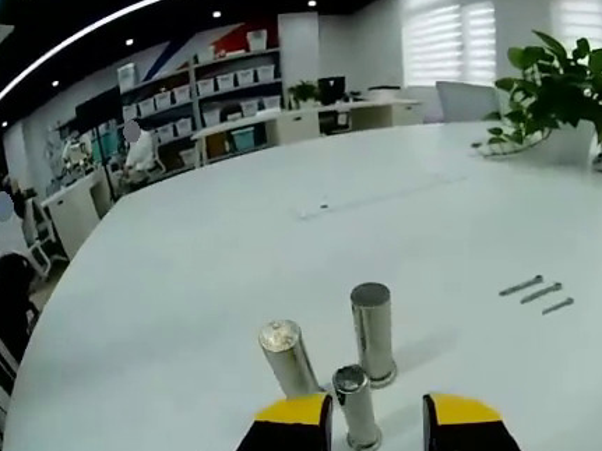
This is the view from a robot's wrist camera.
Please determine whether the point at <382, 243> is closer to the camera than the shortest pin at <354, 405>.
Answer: no
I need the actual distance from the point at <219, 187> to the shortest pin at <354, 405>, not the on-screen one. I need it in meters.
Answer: Just about 0.581 m.
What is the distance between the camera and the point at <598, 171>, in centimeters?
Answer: Looks like 46.9 cm.
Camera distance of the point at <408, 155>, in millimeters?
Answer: The depth is 624 mm.
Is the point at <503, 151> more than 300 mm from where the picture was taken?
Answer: yes
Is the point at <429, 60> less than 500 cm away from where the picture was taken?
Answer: yes
